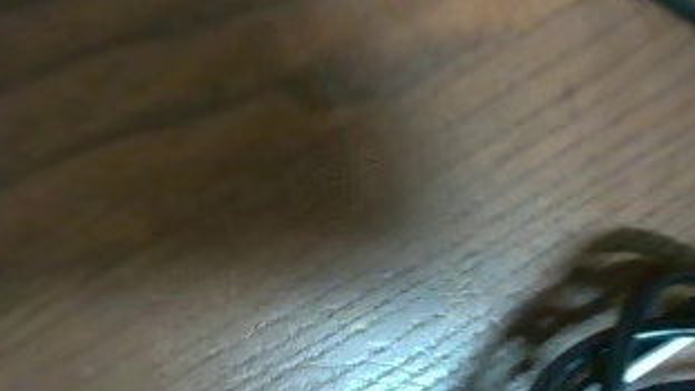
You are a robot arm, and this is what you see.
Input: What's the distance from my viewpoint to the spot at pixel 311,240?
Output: approx. 0.143 m
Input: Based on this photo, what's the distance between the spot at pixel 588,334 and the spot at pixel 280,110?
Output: approx. 0.079 m
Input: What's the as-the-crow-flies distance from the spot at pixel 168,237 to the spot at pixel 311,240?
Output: approx. 0.026 m
